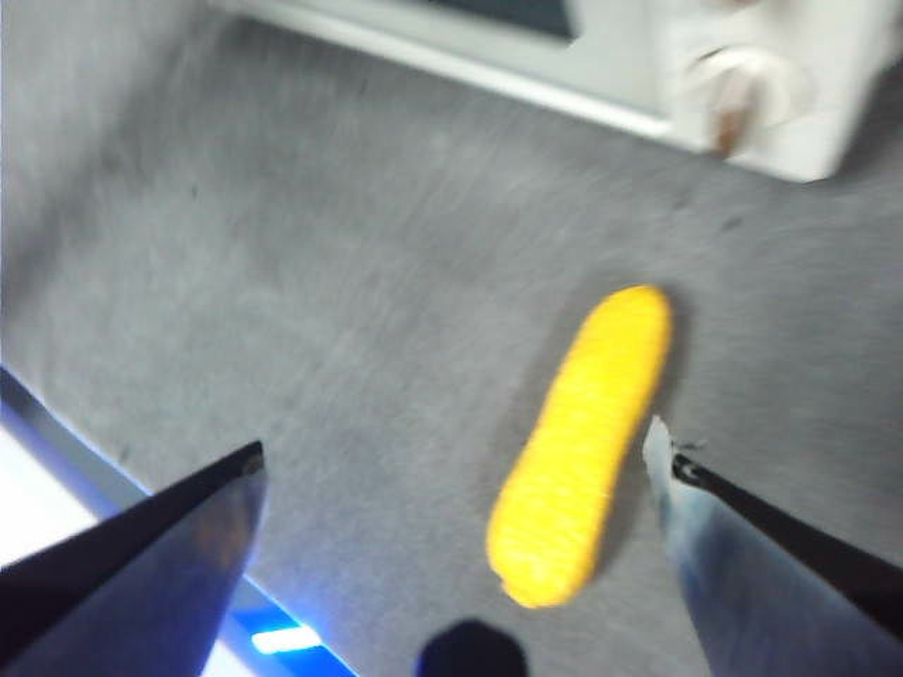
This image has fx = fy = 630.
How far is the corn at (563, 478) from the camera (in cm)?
26.0
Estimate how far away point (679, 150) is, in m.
0.30
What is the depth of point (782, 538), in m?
0.07
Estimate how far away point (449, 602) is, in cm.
27.2
